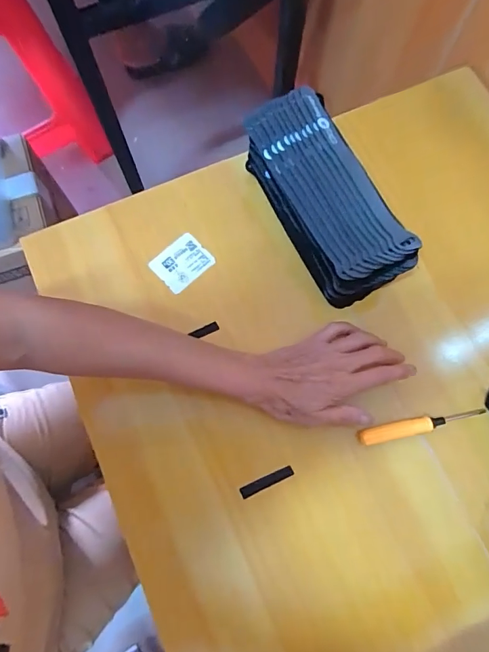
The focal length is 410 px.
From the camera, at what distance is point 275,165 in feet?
1.359

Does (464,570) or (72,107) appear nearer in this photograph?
(464,570)

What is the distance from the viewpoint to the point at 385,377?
1.262 feet

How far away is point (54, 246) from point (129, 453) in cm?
24.8

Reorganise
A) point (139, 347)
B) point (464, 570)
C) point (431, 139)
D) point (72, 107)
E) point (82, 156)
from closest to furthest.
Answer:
1. point (139, 347)
2. point (464, 570)
3. point (431, 139)
4. point (72, 107)
5. point (82, 156)

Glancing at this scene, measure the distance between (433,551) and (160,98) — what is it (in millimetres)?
1314

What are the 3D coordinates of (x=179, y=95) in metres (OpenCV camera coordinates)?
(-0.193, -0.685, 1.230)

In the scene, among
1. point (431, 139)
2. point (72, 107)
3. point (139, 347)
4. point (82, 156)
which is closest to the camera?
point (139, 347)

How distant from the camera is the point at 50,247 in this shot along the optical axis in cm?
47.0

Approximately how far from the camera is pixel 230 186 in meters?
0.523

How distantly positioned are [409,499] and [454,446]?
7.0cm

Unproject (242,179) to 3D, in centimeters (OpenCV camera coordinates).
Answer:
(-0.2, -18.2, 51.6)

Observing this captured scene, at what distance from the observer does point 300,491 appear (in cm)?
41.3

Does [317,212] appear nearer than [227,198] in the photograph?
Yes

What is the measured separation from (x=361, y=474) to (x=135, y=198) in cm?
38.9

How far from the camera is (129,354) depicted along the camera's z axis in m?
0.341

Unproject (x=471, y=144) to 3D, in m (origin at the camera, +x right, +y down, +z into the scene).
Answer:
(0.276, -0.221, 0.503)

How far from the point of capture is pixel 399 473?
0.409 m

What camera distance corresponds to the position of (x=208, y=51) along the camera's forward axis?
3.598 ft

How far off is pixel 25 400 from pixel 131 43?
104.8cm

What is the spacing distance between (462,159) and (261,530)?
0.487m

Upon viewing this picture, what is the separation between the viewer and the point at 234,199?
538 millimetres

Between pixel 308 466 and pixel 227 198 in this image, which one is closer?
pixel 308 466
